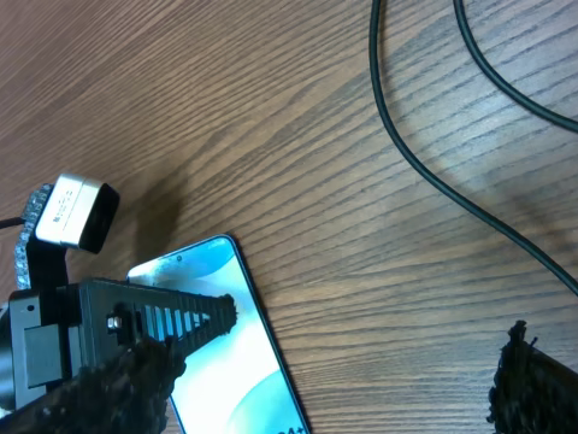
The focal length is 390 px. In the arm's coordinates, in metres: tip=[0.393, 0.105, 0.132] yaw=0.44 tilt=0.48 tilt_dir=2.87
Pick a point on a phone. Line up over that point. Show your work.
Phone: pixel (234, 397)
Spot straight below the gripper: (430, 248)
Offset right in the image ≈ -0.136 m
Offset up in the image ≈ -0.120 m
Image right, in the arm's axes = (cos(yaw), sin(yaw)) = (cos(0.44), sin(0.44)) = (0.905, 0.426)
Image up, in the arm's axes = (-sin(yaw), cos(yaw)) = (-0.426, 0.905)
Move = offset right × image right + offset up × image up = -0.136 × (0.905, 0.426) + (-0.120) × (-0.426, 0.905) = (-0.072, -0.167) m
Goal = tip + move = (0.393, 0.105) + (-0.072, -0.167) = (0.321, -0.062) m
Distance to move = √((-0.072)² + (-0.167)²) = 0.182 m
Lined up already (within 0.02 m)? 0.182 ≥ 0.02, so no
